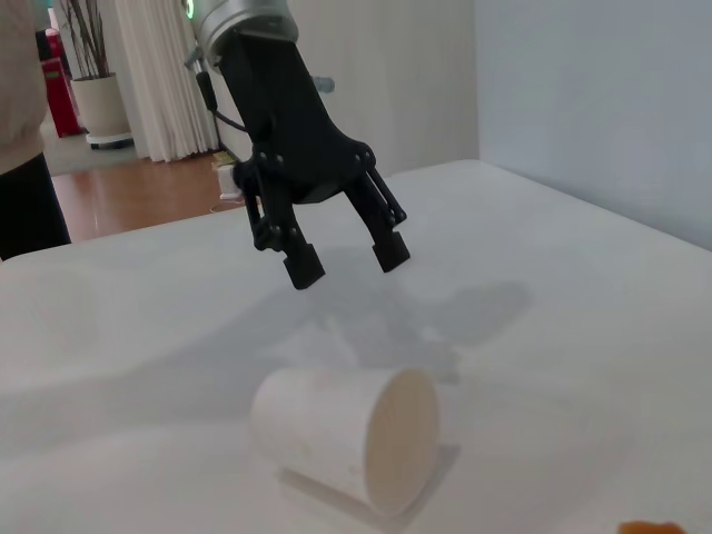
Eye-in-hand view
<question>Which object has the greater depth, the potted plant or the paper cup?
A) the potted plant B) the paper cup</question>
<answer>A</answer>
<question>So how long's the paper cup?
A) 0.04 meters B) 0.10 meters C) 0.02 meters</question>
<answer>B</answer>
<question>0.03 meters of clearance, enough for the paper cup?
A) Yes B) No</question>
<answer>B</answer>
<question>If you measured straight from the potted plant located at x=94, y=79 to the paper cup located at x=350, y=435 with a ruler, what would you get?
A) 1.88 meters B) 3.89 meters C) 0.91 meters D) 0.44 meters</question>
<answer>B</answer>
